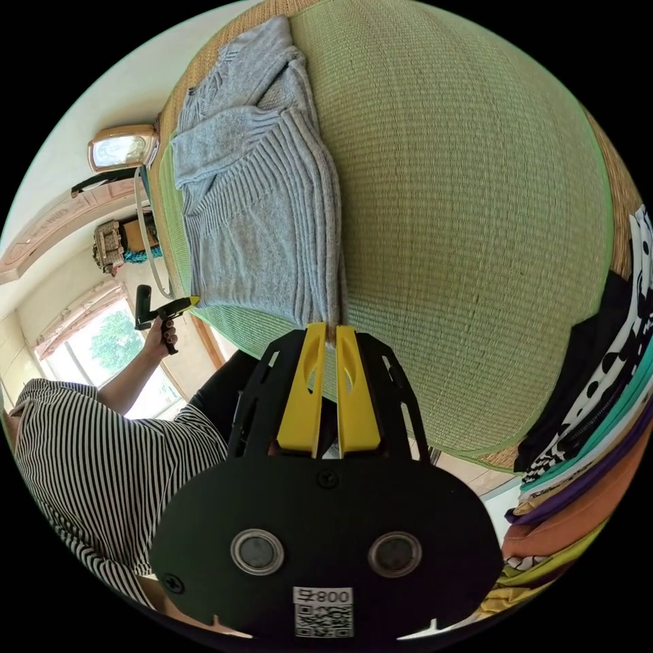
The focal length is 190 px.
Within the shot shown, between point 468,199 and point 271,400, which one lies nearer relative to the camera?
point 271,400

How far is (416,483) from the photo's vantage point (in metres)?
0.042

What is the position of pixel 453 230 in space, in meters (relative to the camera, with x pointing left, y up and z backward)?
(-0.095, 0.077, -0.114)

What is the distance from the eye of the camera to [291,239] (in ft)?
0.657

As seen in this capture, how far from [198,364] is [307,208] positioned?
374.4cm

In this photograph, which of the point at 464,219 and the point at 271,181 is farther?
the point at 271,181

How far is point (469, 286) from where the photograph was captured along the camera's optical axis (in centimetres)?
12.6

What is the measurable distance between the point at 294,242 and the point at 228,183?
176 mm

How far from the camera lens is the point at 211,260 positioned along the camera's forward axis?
349mm

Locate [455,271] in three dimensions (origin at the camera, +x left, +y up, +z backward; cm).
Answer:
(-10.2, 4.8, -12.8)

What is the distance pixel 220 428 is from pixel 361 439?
45.8 centimetres

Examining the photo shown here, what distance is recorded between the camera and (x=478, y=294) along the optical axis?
0.124 metres

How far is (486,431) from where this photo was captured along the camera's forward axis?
0.161m

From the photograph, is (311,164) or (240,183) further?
(240,183)

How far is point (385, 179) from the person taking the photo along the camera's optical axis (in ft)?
0.403

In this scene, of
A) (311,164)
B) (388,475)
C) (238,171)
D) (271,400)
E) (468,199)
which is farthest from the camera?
(238,171)

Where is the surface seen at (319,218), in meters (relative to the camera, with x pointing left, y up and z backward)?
(0.009, 0.105, -0.157)

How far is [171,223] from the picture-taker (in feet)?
1.595

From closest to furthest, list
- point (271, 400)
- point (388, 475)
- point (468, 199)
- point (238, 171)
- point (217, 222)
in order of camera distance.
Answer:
point (388, 475)
point (271, 400)
point (468, 199)
point (238, 171)
point (217, 222)

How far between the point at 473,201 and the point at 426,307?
0.099 metres

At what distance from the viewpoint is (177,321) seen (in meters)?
2.425

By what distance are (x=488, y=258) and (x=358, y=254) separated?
0.116 metres

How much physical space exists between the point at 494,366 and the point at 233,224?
38.8 centimetres
